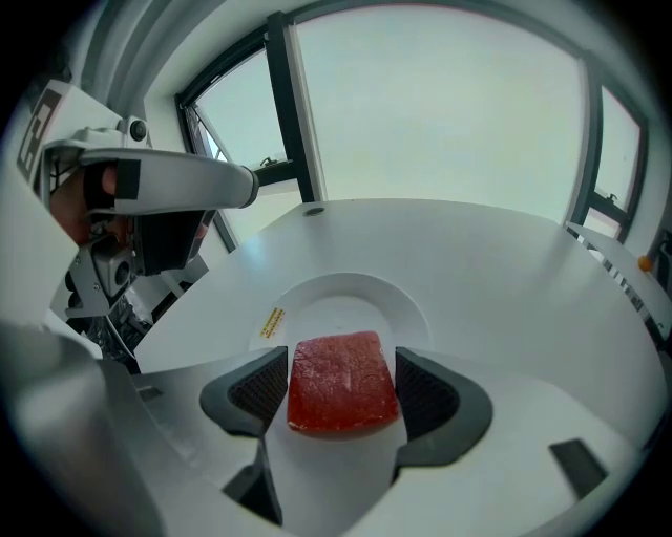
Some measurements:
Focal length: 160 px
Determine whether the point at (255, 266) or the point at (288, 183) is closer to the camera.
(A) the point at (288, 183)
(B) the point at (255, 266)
B
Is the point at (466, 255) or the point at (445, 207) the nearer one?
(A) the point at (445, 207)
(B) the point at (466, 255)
B
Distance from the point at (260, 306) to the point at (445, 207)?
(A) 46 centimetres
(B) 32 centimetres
A
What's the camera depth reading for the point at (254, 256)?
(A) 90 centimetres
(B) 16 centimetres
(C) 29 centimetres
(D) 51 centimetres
C
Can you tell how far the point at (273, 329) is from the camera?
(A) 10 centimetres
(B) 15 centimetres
B
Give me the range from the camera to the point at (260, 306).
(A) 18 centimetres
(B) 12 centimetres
A
